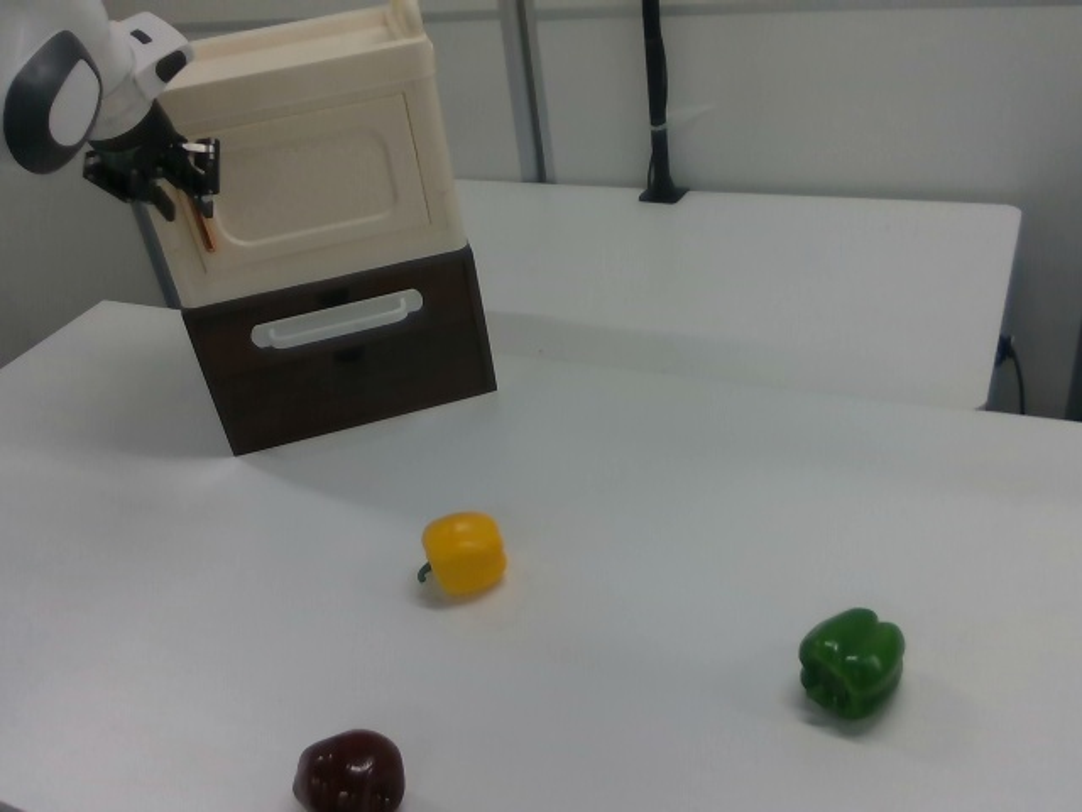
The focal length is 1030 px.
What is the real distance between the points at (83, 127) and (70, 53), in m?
0.06
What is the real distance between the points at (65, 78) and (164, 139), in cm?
18.2
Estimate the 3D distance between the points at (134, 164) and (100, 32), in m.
0.15
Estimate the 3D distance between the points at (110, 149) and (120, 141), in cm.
1.8
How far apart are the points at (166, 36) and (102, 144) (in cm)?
11.5
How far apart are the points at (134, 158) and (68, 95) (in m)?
0.16
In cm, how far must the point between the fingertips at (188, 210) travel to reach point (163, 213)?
2.8
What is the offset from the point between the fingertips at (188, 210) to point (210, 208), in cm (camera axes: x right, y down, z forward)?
2.8, 0.1, -1.4
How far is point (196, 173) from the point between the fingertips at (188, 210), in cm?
6.2
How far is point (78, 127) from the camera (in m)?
0.82
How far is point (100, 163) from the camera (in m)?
1.01
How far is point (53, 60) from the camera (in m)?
0.79
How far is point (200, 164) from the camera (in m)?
1.02
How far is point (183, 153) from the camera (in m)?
1.00
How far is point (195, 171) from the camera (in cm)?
105.7
